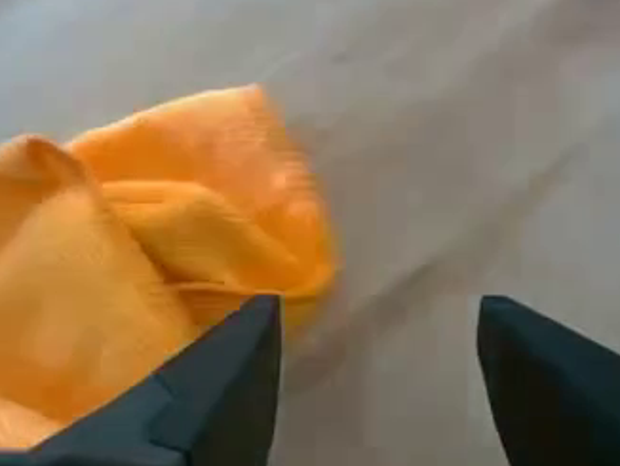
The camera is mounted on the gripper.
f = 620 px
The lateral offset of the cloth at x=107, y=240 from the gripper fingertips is 6.5 centimeters left.
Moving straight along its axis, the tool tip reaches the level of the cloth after 5.1 centimeters.
